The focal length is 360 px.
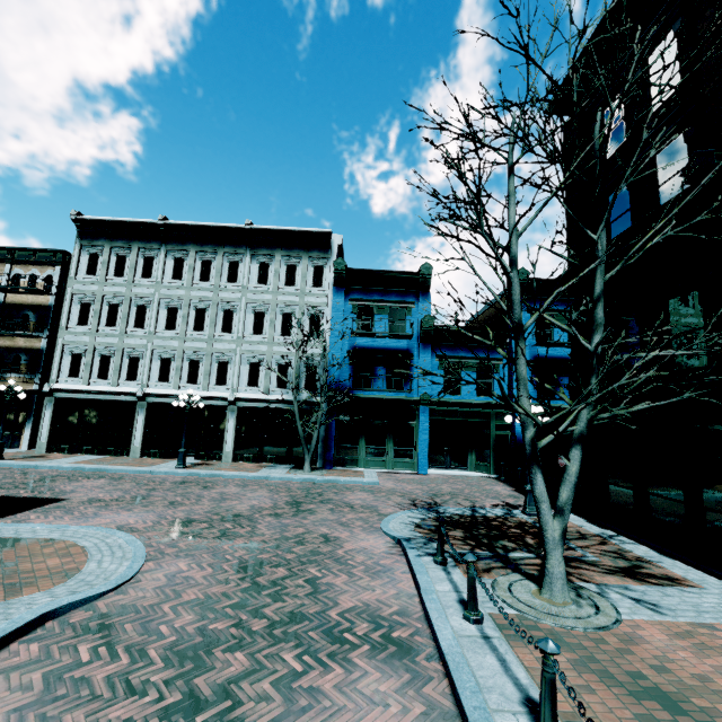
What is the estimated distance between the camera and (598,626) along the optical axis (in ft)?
16.9

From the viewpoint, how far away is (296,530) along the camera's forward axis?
916 centimetres

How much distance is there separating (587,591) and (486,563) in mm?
1757

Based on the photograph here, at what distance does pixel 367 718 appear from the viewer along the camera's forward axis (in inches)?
141

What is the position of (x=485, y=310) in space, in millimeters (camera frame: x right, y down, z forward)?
(8687, -3498, 25156)

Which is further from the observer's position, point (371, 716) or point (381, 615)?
point (381, 615)

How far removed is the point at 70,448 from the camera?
1961cm

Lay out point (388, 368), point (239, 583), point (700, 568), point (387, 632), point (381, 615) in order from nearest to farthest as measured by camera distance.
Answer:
point (387, 632)
point (381, 615)
point (239, 583)
point (700, 568)
point (388, 368)

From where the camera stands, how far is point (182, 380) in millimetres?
20297

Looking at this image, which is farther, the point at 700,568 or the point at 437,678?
the point at 700,568

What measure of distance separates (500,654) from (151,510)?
382 inches

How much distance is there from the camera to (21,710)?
3479 mm

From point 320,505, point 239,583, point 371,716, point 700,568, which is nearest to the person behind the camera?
point 371,716

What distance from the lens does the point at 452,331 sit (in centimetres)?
2006

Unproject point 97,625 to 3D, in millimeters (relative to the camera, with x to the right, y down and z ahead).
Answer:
(-3546, 3561, 4859)

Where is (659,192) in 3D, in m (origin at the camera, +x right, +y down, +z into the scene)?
(7.79, -4.41, 9.43)

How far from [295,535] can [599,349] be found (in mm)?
7764

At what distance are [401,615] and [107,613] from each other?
4246mm

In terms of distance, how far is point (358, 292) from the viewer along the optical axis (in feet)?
68.1

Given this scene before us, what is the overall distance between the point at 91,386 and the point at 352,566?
64.1 feet

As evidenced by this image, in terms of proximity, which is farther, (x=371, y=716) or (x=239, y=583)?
(x=239, y=583)

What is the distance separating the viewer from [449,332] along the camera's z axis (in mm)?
20109

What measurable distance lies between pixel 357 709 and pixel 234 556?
449 centimetres
